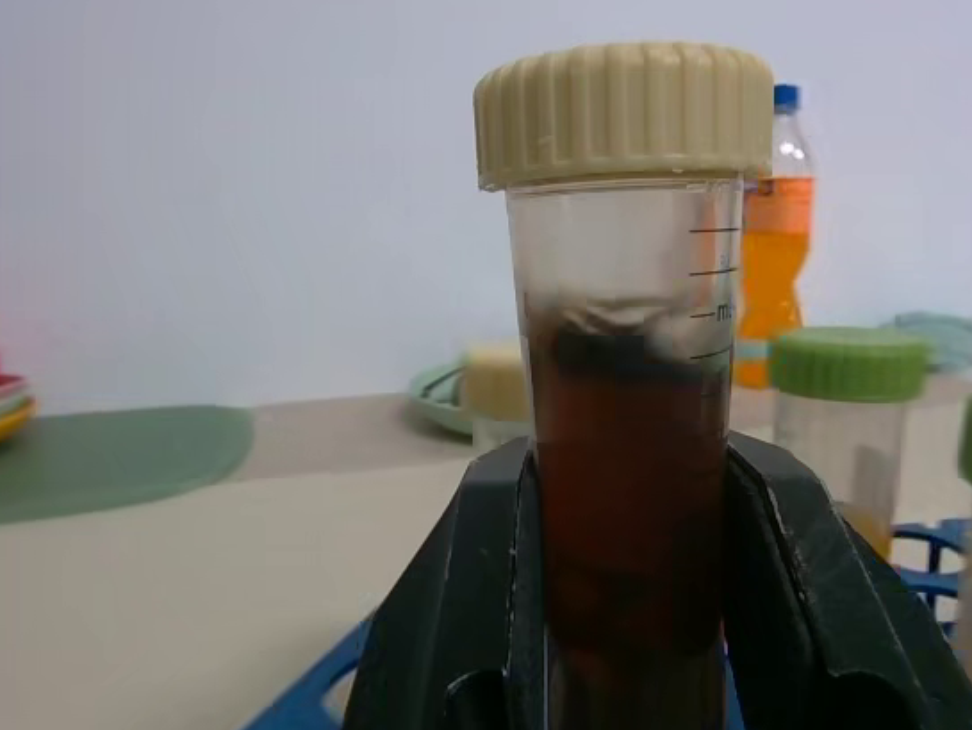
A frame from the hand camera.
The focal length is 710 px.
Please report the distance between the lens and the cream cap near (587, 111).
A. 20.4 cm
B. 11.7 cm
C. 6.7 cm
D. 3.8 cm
C
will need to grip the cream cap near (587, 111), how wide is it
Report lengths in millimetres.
12 mm
